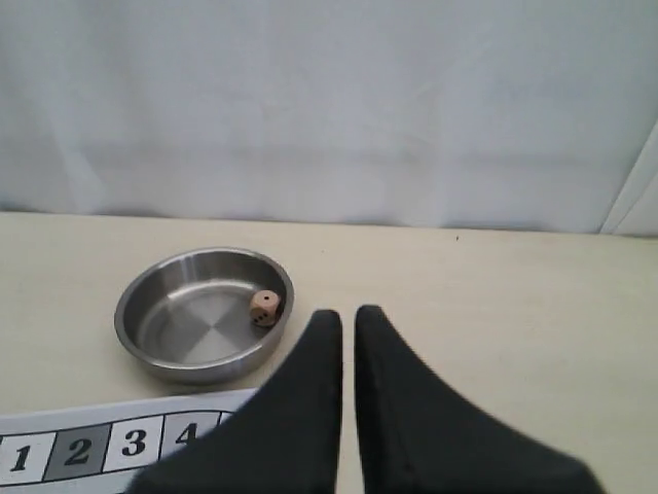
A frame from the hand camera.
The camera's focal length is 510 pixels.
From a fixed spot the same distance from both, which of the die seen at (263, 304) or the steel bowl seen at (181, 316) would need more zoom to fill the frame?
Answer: The die.
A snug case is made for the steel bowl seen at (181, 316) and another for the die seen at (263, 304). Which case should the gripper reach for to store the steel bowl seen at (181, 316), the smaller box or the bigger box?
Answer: The bigger box.
